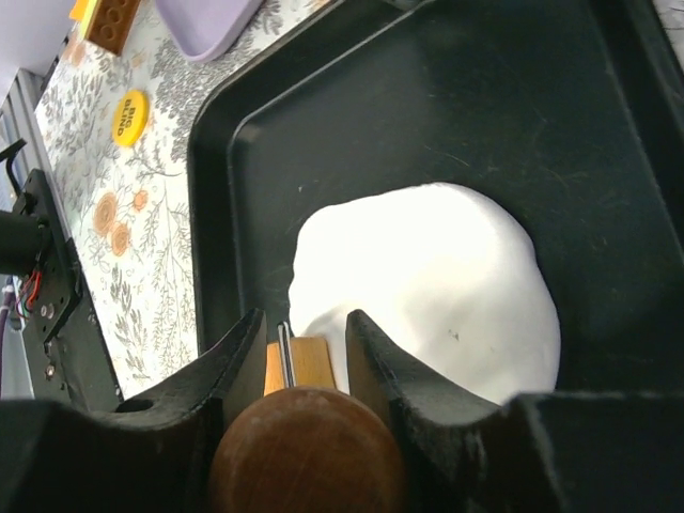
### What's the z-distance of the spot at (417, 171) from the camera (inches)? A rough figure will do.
9 in

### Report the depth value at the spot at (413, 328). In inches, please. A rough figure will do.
8 in

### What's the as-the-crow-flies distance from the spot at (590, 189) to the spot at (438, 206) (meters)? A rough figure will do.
0.06 m

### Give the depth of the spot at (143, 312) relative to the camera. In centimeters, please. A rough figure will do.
34 cm

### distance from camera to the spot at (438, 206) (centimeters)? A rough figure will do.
20 cm

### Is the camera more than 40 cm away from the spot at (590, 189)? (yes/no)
no

